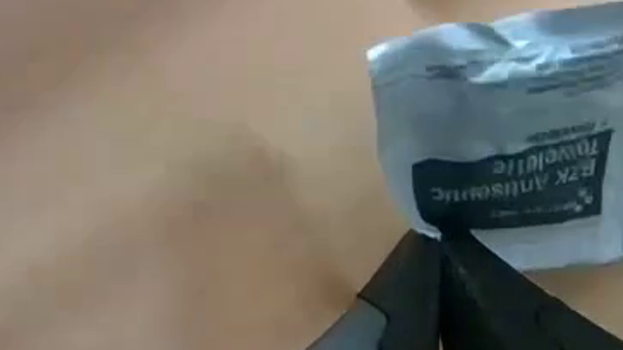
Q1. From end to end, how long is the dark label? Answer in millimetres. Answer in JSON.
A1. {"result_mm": 31}

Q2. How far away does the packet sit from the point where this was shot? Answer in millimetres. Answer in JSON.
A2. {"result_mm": 81}

